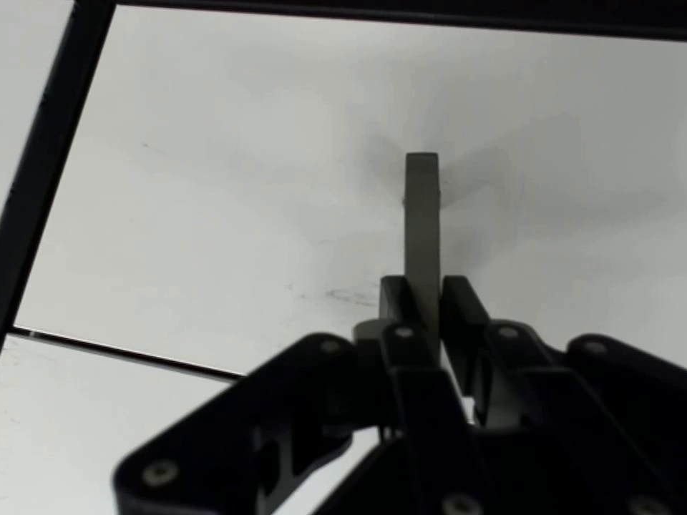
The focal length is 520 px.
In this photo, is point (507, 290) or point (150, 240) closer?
point (507, 290)

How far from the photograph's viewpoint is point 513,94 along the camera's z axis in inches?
8.68

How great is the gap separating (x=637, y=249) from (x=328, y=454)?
14.6cm

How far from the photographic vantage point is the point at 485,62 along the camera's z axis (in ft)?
0.740

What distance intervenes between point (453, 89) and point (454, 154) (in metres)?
0.030

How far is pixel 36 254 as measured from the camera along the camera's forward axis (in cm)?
23.1

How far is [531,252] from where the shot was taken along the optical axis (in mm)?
203

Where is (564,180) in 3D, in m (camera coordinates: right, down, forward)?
(0.087, -0.030, 0.209)

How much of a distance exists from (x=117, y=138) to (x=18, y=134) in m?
0.052

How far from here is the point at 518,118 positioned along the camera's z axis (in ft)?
0.714

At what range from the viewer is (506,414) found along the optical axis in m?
0.115

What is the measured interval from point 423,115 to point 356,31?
5.2cm

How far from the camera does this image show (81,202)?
0.234m

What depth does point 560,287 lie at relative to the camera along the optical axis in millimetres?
199

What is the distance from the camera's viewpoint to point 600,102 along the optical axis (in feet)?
0.705

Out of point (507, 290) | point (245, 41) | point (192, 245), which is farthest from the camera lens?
point (245, 41)

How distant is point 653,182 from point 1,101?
0.968 ft

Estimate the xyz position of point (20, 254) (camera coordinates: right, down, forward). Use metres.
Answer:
(-0.145, -0.001, 0.232)

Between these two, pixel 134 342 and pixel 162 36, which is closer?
pixel 134 342

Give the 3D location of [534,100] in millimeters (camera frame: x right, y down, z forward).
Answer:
(79, -65, 219)

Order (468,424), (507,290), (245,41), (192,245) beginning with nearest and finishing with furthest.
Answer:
(468,424) < (507,290) < (192,245) < (245,41)

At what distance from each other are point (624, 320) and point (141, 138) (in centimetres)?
21.4

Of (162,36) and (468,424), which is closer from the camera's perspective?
(468,424)
